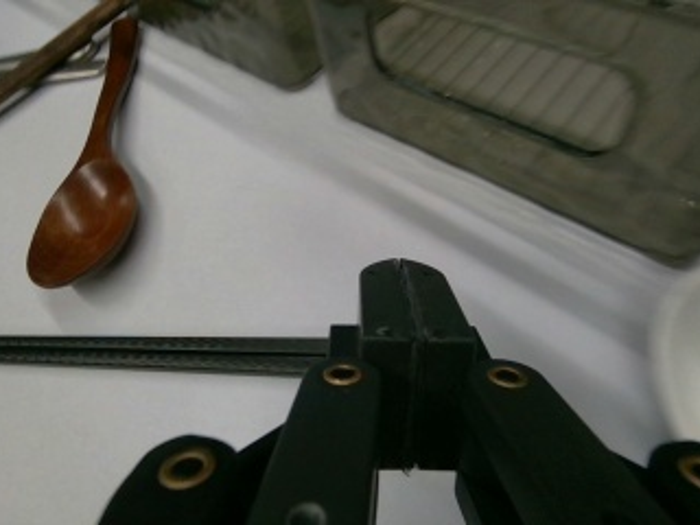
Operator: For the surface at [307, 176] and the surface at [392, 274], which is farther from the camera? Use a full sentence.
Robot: Checking the surface at [307, 176] against the surface at [392, 274], the farther from the camera turns out to be the surface at [307, 176].
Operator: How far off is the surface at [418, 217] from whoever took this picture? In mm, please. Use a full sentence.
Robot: Relative to the camera, the surface at [418, 217] sits at a depth of 170 mm.
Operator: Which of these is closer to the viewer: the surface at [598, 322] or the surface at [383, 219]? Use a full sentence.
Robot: Out of the surface at [598, 322] and the surface at [383, 219], closest to the camera is the surface at [598, 322].
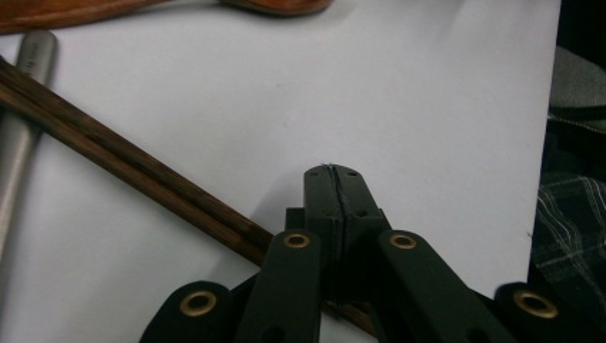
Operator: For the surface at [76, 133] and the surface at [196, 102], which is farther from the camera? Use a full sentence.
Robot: Checking the surface at [76, 133] against the surface at [196, 102], the farther from the camera turns out to be the surface at [196, 102].
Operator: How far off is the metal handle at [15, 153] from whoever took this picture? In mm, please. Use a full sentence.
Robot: Relative to the camera, the metal handle at [15, 153] sits at a depth of 105 mm.
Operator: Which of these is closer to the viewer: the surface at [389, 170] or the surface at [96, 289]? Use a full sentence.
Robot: Out of the surface at [389, 170] and the surface at [96, 289], closest to the camera is the surface at [96, 289].
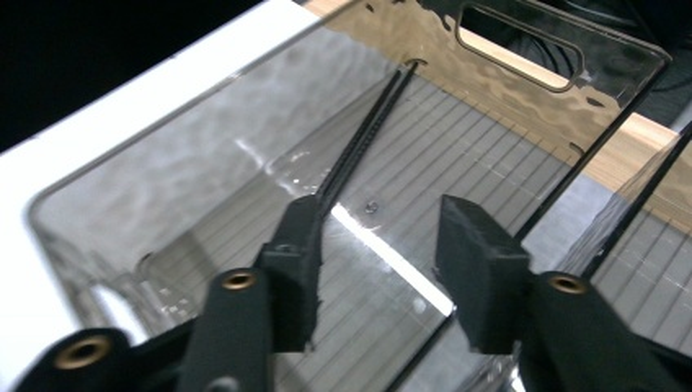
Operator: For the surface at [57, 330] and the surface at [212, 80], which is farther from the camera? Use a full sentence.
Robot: Checking the surface at [57, 330] against the surface at [212, 80], the farther from the camera turns out to be the surface at [212, 80].
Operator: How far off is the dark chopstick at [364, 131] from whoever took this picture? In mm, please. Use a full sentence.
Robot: Relative to the camera, the dark chopstick at [364, 131] sits at a depth of 250 mm.
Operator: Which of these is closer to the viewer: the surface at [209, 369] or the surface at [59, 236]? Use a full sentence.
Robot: Out of the surface at [209, 369] and the surface at [59, 236], closest to the camera is the surface at [209, 369].
